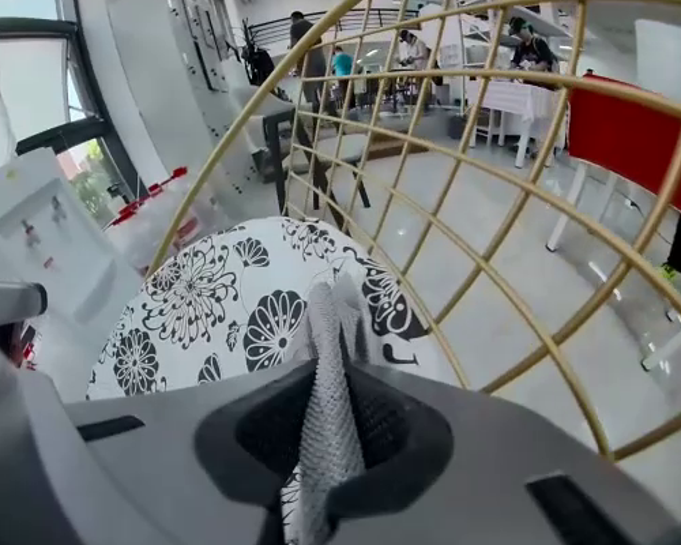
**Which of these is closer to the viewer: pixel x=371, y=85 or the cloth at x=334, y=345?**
cloth at x=334, y=345

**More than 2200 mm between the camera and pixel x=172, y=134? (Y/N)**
N

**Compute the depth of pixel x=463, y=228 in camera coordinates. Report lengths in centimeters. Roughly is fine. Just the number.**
98

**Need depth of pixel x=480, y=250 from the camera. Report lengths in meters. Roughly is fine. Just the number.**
0.86

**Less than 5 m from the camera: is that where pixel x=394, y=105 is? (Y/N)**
Y

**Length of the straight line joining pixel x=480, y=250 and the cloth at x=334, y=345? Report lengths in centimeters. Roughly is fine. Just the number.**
101

